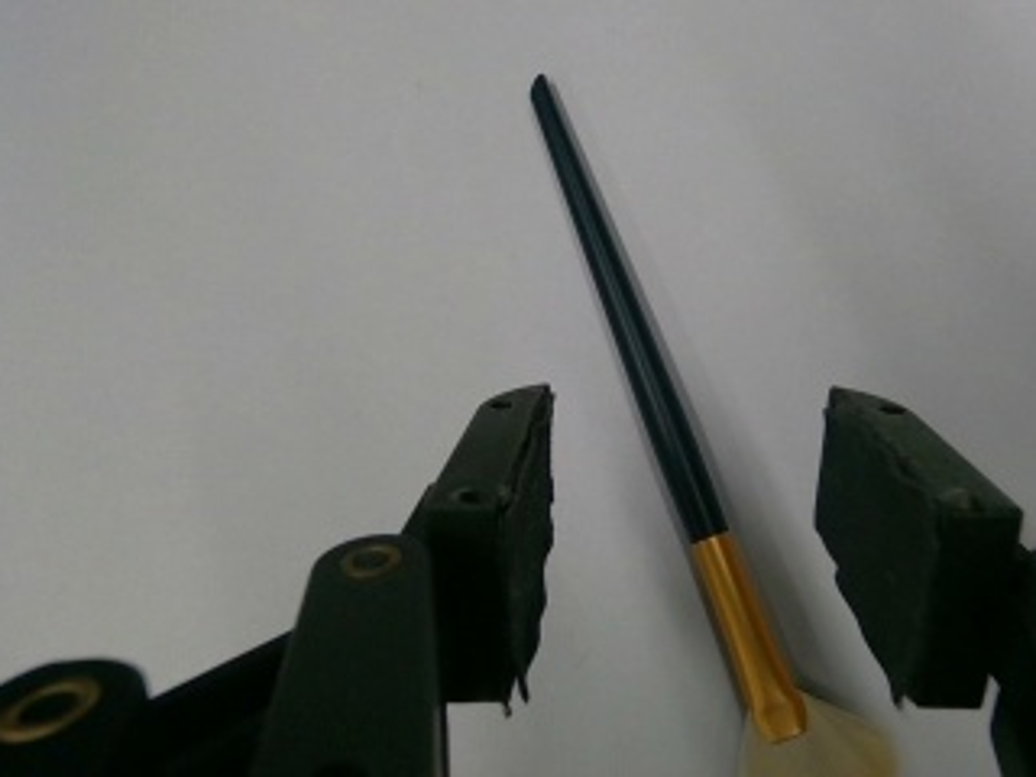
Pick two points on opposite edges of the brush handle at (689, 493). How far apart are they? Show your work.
True size ≈ 14.1 cm
Edges: (531, 100), (787, 736)
Size in pixels = √((787 − 531)² + (736 − 100)²) = 686 px
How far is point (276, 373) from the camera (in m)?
0.157
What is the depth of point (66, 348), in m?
0.169
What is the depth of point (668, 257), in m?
0.148
